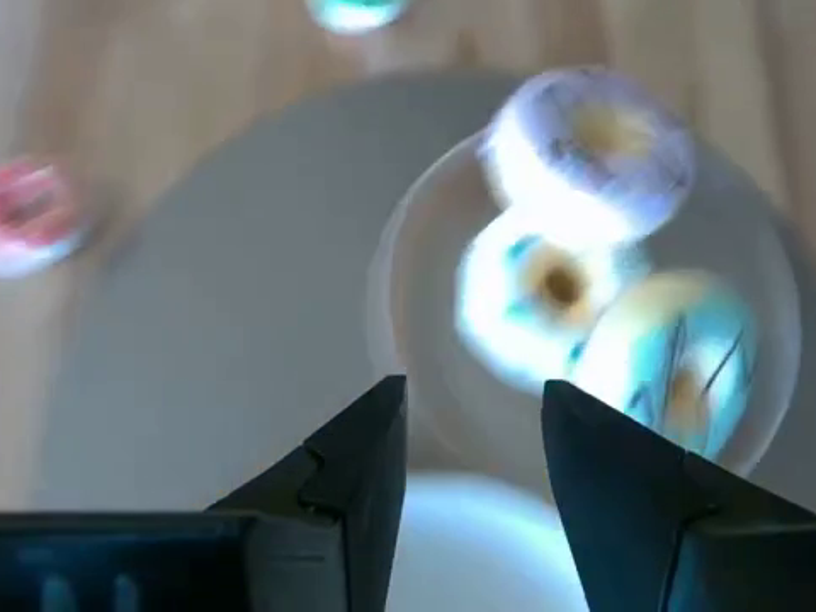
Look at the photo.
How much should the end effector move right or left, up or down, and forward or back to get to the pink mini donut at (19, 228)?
Head 20 cm left, 1 cm up and 14 cm forward.

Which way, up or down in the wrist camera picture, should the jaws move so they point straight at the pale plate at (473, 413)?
Should be down.

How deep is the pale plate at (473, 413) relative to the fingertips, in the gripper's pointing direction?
Approx. 12 cm.

